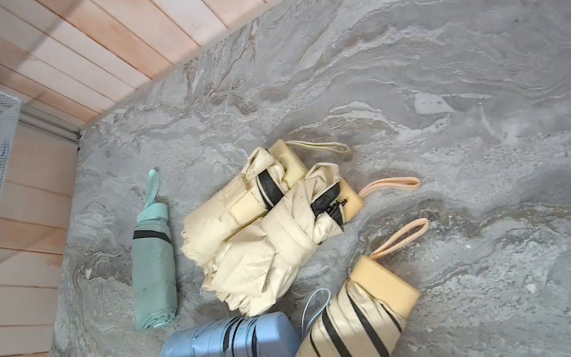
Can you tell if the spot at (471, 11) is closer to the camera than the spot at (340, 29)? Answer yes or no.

yes

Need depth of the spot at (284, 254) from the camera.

305mm

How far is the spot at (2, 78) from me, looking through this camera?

617mm

